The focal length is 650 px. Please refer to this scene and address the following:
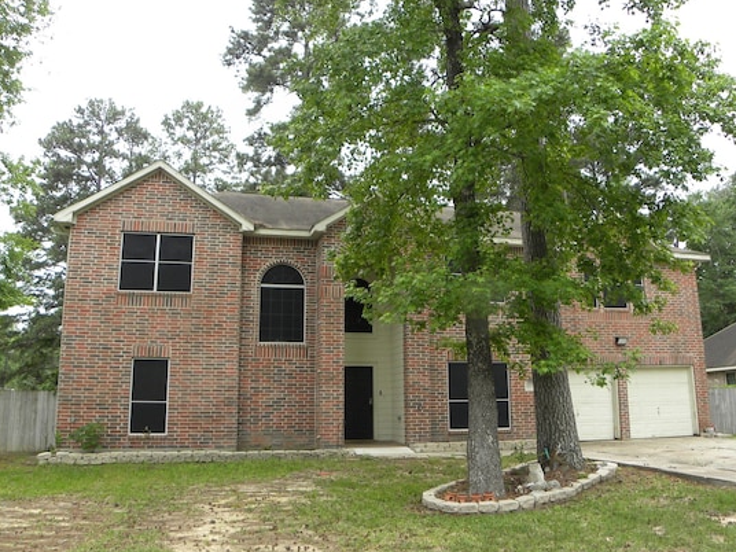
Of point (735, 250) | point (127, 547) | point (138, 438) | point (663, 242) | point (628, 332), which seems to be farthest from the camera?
point (735, 250)

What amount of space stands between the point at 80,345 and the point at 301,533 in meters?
9.28

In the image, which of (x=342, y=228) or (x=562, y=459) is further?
(x=342, y=228)

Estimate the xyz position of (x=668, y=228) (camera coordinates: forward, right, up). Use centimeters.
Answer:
(909, 423, 67)

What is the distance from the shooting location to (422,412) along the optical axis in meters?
16.0

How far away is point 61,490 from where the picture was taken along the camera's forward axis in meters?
10.7

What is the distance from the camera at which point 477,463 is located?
30.1 ft

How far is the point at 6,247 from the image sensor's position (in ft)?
48.8

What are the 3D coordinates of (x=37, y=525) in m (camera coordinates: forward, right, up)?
(8.19, -4.07, -3.07)

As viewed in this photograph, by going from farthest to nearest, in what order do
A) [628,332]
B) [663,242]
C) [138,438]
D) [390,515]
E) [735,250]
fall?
[735,250] > [628,332] > [138,438] > [663,242] > [390,515]

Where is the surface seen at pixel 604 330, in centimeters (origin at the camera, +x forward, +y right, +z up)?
(1812, 663, -152)

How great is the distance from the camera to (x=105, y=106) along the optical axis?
114 ft

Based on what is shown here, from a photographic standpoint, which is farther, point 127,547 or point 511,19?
point 511,19

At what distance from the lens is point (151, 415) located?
14.9m

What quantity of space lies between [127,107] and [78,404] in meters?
25.1

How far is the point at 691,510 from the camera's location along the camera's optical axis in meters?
8.12

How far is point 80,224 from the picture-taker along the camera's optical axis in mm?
15359

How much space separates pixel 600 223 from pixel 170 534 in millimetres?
7126

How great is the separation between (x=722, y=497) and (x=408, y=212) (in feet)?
19.6

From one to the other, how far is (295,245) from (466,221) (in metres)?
7.81

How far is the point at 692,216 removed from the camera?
8.87 metres

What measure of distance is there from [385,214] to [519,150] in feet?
8.65

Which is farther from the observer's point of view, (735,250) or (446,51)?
(735,250)
